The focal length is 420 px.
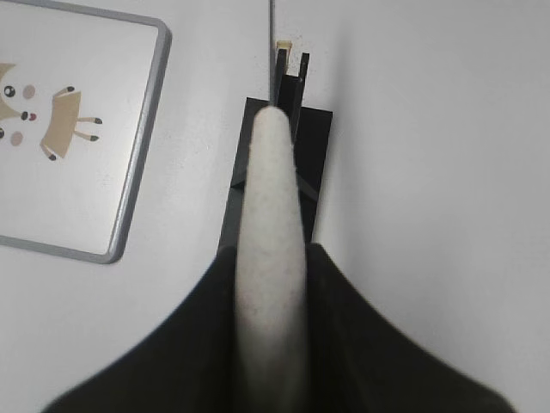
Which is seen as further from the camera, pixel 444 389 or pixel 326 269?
pixel 326 269

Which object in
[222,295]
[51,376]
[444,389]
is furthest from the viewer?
[51,376]

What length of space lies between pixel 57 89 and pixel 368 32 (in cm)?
28.5

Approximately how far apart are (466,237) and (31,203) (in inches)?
15.07

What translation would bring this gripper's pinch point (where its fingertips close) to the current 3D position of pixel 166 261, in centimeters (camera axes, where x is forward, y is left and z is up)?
(24.9, 9.5, -3.7)

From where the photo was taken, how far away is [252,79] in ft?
1.257

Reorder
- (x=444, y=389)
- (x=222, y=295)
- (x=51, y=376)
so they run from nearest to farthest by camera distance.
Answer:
(x=444, y=389), (x=222, y=295), (x=51, y=376)

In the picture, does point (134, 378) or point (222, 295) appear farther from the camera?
point (222, 295)

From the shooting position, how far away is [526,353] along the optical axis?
0.373 m

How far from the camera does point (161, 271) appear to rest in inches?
14.54

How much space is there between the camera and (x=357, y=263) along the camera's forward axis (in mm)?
375

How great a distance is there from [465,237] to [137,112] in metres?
0.313

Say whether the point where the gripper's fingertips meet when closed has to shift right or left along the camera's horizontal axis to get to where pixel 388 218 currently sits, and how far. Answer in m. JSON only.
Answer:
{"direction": "right", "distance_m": 0.101}

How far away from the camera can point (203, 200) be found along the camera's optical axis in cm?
37.4

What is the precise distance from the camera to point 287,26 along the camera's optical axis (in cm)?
39.1

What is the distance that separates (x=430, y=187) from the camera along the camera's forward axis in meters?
0.382

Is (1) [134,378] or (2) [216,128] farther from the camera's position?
(2) [216,128]

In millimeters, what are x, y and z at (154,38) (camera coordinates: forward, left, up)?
(382, 110, 136)

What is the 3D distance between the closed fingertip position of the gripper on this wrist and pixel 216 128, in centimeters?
27.6

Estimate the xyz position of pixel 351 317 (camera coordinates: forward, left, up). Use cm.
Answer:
(8.2, -1.5, -2.5)

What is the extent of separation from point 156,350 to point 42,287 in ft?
1.152

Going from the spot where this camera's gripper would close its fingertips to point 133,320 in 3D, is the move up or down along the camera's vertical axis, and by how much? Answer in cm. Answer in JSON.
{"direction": "down", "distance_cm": 8.7}

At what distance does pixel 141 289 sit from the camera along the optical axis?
1.207ft

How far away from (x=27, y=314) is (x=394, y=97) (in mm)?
374

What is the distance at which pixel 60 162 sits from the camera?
0.371 meters

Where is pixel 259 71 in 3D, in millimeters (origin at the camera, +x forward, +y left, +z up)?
(384, 15, 107)
